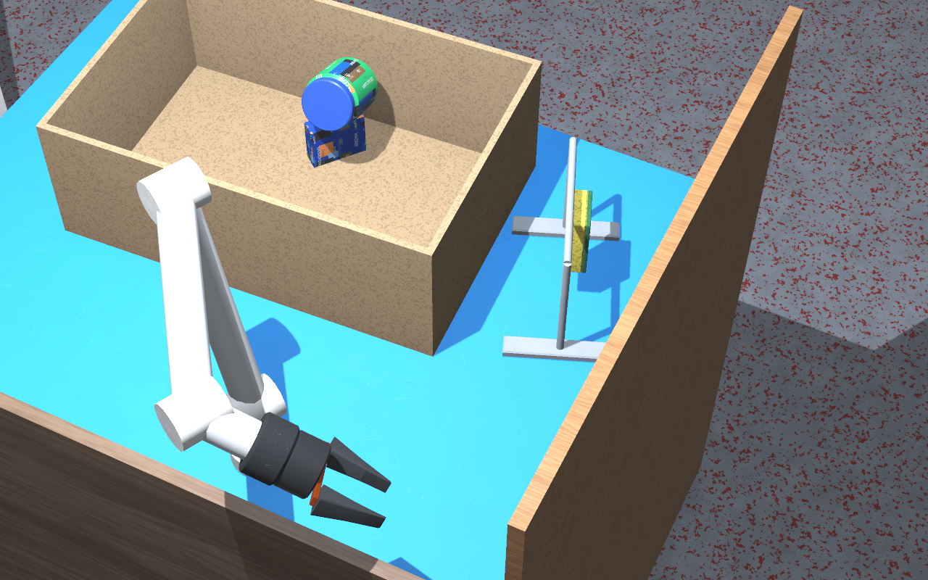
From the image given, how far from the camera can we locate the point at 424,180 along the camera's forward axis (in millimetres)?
2465

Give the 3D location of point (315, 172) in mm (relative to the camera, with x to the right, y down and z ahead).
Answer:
(-230, -181, 2473)

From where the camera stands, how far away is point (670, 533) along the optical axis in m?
2.952

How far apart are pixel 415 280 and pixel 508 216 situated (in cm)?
32.8

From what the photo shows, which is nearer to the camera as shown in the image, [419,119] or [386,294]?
[386,294]

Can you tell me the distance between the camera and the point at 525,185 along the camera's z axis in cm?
246.3

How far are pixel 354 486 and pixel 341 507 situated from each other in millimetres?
393

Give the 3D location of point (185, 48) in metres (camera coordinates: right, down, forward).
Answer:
(-0.445, -0.385, 2.563)

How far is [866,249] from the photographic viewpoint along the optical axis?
3387 mm

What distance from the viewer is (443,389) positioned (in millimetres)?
2221

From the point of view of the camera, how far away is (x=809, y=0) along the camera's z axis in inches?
152.93

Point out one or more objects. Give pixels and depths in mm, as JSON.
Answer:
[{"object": "jar", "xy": [339, 94], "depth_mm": 2332}]

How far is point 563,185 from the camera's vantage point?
246.5 centimetres

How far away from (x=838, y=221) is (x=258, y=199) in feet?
5.515

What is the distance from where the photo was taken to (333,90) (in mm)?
2333

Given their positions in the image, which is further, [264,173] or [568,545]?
[264,173]

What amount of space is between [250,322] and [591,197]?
0.517 m

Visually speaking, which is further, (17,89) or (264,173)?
(17,89)
